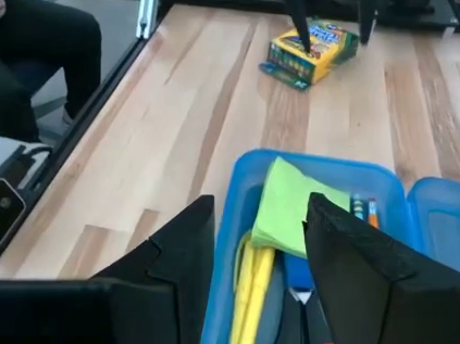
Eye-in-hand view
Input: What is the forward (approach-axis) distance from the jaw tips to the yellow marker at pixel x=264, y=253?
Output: ~130 mm
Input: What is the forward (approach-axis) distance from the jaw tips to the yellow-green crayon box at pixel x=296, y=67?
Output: ~340 mm
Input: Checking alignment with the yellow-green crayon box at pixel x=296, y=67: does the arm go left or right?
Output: Right
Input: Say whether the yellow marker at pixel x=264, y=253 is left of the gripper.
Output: No
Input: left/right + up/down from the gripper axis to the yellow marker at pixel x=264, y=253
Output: 18 mm to the right; 113 mm down
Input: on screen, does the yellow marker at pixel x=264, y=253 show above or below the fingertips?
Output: Below
